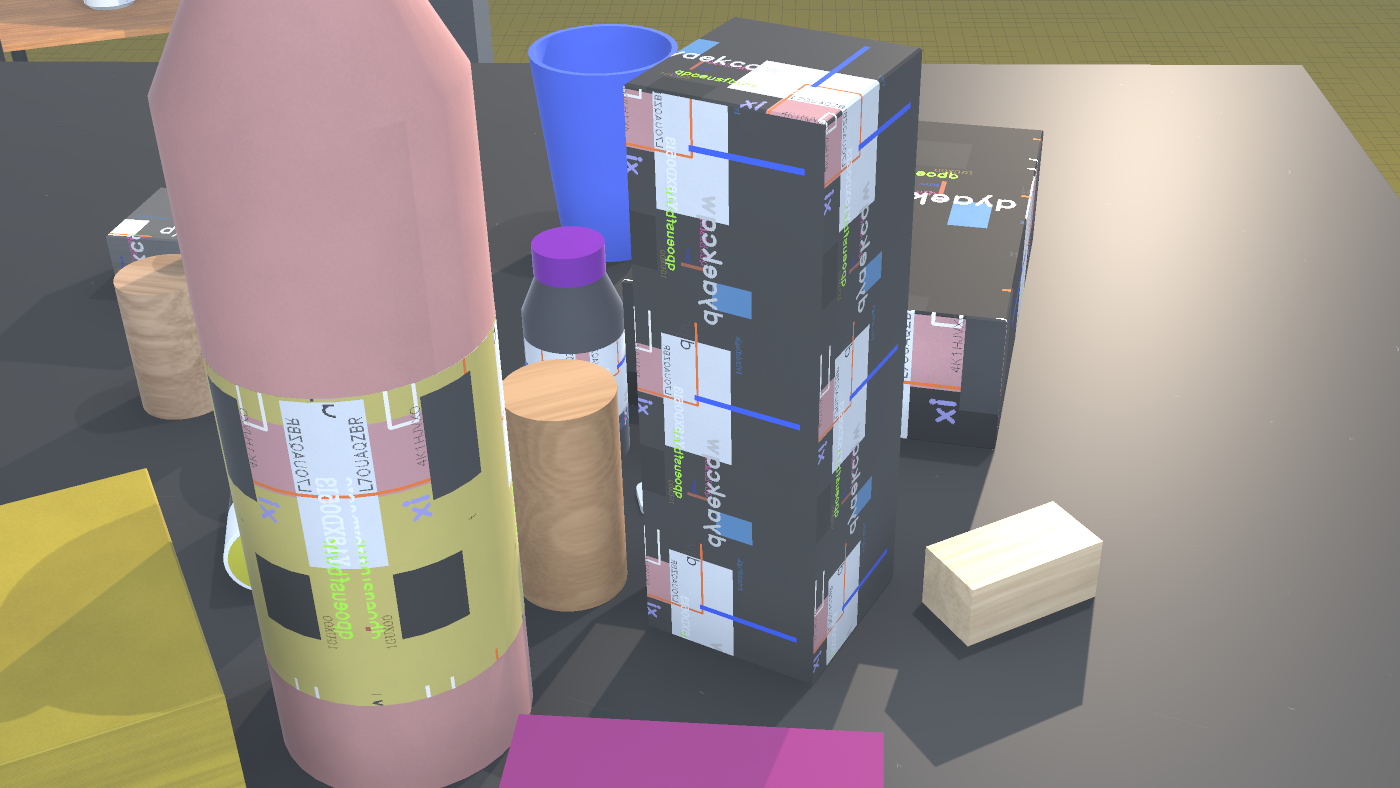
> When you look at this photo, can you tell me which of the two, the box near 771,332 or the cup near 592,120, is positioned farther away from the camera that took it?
the cup
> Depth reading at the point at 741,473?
~54.0 cm
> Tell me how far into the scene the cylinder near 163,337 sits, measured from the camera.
~70.8 cm
